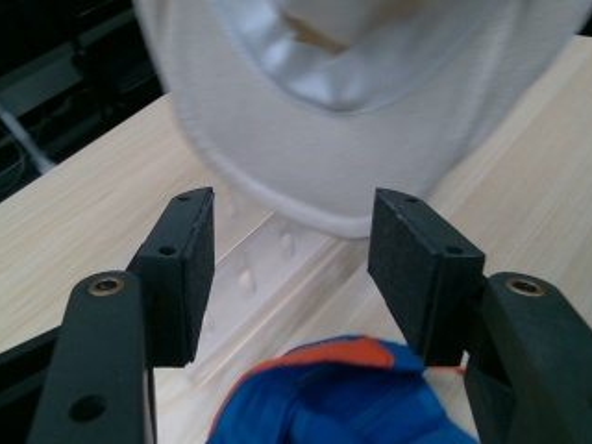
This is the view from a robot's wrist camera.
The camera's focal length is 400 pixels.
pixel 552,222 distance to camera (cm)	30.5
pixel 128,298 camera range (cm)	6.8
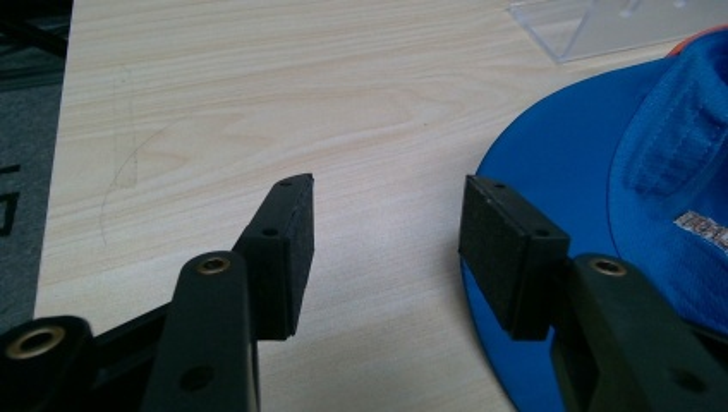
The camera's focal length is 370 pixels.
pixel 340,388 distance to camera (cm)	12.8
pixel 445,40 camera range (cm)	23.6
